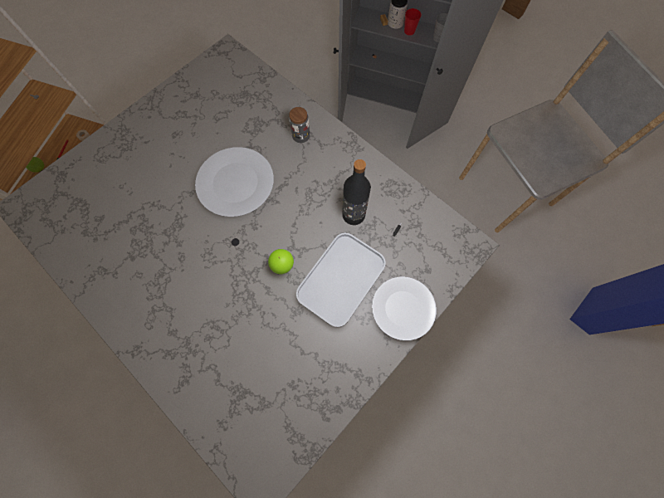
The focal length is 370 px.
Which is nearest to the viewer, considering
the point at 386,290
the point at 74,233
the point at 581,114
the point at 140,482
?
the point at 386,290

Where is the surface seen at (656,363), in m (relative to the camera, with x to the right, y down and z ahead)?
(1.654, 0.582, 1.867)

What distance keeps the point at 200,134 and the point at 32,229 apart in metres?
0.616

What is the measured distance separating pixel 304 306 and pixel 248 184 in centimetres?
45.4

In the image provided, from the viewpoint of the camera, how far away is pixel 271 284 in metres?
1.118

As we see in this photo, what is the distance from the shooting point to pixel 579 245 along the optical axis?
2074 mm

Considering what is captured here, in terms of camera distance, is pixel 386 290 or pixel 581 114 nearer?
pixel 386 290

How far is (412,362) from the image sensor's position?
187.6cm

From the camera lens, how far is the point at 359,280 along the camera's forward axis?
1116 millimetres

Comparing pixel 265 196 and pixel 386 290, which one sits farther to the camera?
pixel 265 196

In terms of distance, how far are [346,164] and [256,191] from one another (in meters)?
0.316

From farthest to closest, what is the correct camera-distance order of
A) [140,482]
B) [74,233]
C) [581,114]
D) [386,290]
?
1. [581,114]
2. [140,482]
3. [74,233]
4. [386,290]

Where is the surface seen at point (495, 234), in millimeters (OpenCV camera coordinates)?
(940, -83, 2099)

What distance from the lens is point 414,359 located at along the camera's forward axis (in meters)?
1.880

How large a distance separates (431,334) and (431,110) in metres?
1.228

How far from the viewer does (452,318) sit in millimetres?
1947

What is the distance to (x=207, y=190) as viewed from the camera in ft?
3.974

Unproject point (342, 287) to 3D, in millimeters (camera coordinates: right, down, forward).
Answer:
(31, 117, 1110)

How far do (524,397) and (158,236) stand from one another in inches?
71.63

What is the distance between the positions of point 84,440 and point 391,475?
1.484 metres

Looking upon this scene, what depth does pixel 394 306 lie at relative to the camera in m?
1.089

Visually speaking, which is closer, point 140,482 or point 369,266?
point 369,266

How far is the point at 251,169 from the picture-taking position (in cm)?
124.2
